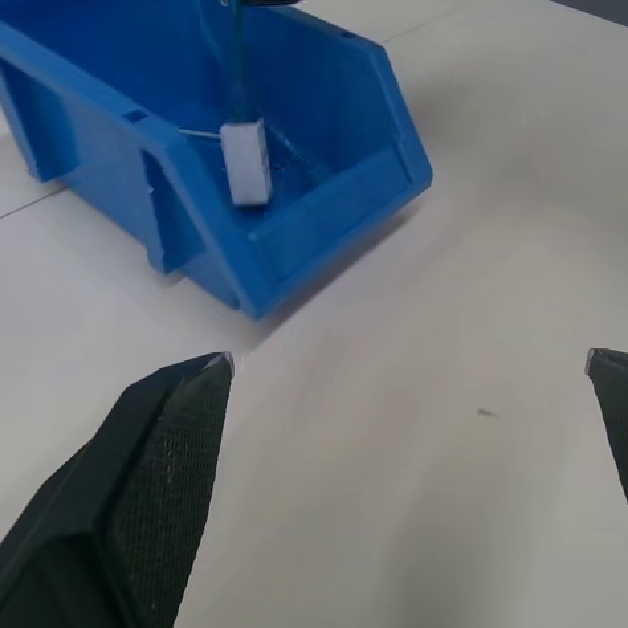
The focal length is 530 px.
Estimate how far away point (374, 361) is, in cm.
22.0
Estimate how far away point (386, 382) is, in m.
0.21
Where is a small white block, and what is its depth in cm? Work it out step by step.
Position in the image: (244, 153)
Edge pixels: (241, 124), (253, 204)
Apparent span = sqrt((253 - 241)**2 + (204 - 124)**2) = 81 px
Real span ~ 3.8 cm
Distance = focal length * real span / apparent span = 530 * 3.8 / 81 = 24.9 cm
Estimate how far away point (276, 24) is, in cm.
25.5
